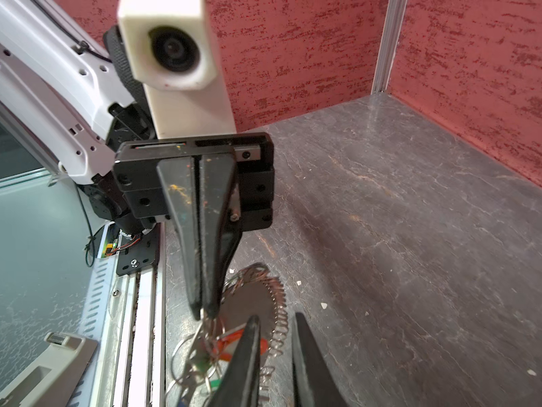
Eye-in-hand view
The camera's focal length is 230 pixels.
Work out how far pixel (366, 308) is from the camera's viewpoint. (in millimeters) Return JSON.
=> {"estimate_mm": 334}
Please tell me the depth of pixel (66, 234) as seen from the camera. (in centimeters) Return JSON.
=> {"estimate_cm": 48.9}
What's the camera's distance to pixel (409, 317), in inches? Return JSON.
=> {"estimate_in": 12.6}
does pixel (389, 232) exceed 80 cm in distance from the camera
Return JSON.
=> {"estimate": false}
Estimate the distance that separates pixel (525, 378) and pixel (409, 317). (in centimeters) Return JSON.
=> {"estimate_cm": 12.3}
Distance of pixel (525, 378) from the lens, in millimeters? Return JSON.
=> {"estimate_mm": 267}
